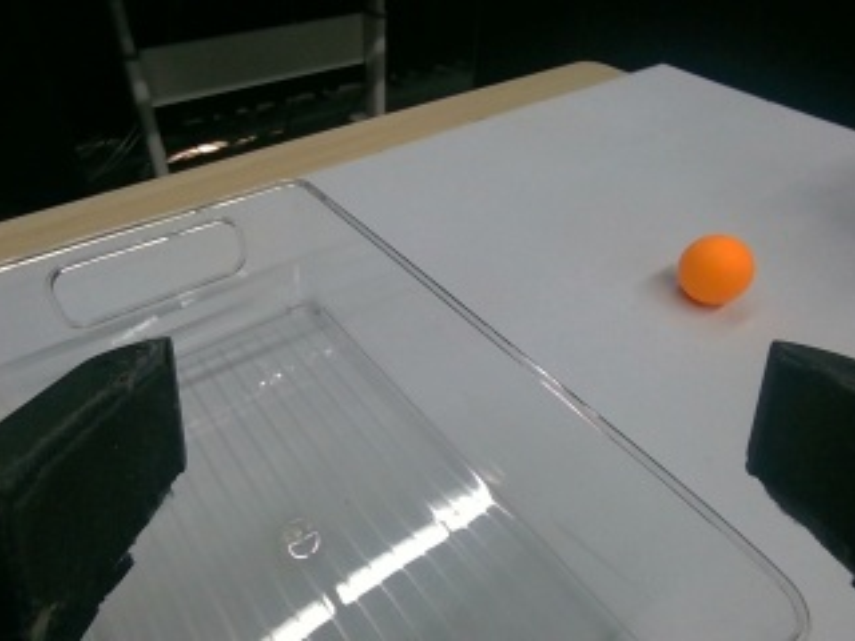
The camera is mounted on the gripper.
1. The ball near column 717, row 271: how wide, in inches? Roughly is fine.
About 2 inches.
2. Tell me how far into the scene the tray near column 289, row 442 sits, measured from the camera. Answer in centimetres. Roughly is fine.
Somewhere near 25 centimetres.
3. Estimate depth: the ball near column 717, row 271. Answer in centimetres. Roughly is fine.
I'd say 32 centimetres.
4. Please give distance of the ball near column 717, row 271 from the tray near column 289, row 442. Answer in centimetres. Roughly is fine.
Best guess: 25 centimetres.
